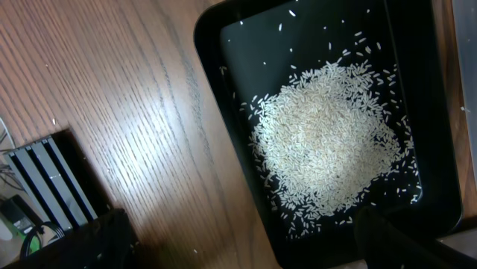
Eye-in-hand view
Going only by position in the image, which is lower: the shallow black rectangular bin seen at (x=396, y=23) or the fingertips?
the fingertips

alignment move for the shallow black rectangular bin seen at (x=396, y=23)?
14.5 centimetres to the right, then 6.7 centimetres up

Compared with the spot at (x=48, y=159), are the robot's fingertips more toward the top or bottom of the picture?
bottom

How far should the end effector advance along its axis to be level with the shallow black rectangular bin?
17.3 centimetres

